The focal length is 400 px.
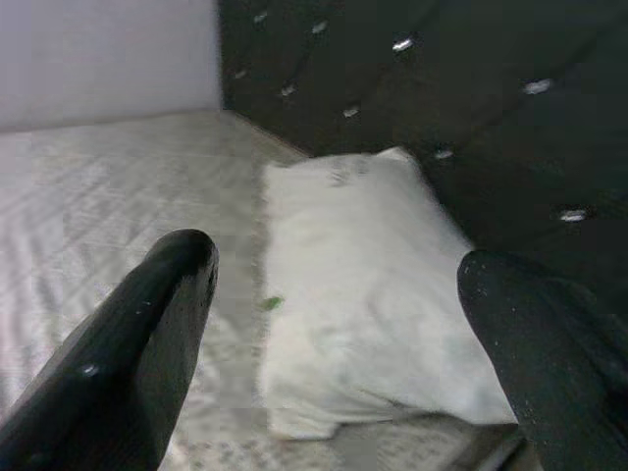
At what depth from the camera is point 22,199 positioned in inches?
32.89

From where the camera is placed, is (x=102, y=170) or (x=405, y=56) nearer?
(x=405, y=56)

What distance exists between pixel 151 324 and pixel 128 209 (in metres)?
0.861

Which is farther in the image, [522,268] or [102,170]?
[102,170]

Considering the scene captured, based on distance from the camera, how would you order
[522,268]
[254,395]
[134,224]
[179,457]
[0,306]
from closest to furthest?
[522,268]
[179,457]
[254,395]
[0,306]
[134,224]

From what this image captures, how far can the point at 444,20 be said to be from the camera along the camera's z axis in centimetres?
73.0

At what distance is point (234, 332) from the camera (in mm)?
586

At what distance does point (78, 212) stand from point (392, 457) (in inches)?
29.22

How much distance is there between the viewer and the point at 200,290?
92 millimetres

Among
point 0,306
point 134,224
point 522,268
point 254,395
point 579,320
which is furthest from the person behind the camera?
point 134,224

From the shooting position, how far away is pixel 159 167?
101.5 centimetres

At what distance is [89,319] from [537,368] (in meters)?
0.080

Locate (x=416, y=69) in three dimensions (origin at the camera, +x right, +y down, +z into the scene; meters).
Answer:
(0.200, -0.335, 0.802)

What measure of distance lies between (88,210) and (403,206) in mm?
640

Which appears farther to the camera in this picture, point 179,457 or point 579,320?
point 179,457

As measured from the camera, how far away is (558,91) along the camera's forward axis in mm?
621

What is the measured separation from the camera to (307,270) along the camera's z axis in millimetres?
530

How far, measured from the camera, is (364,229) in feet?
1.840

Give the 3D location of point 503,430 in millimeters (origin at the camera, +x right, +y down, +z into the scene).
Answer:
(244, 255, 520)

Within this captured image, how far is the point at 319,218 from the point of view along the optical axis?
23.69 inches

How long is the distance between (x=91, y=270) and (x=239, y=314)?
0.898 ft

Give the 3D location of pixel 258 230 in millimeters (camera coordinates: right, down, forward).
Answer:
(-120, -10, 819)

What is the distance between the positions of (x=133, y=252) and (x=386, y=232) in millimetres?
460
